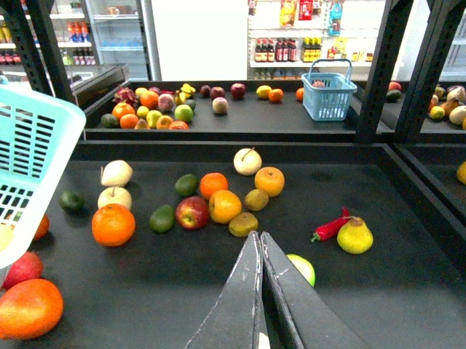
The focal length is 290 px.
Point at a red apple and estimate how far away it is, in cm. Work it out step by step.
Pixel: (191, 214)
Endpoints: (175, 216), (208, 210)
Size in pixels = sqrt((208 - 175)^2 + (216 - 210)^2) = 34 px
Physical size: about 8.0 cm
Depth = focal length * physical size / size in pixels = 290 * 8.0 / 34 = 68.2 cm
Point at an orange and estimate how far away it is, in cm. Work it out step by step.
Pixel: (113, 222)
Endpoints: (92, 225), (135, 225)
Size in pixels = 135 - 92 = 43 px
Physical size: about 9.1 cm
Depth = focal length * physical size / size in pixels = 290 * 9.1 / 43 = 61.4 cm
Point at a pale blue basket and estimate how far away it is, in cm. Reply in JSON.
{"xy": [325, 103], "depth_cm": 128.9}
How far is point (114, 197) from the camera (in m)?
0.73
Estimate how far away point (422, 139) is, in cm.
106.3
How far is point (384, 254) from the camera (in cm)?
64.5
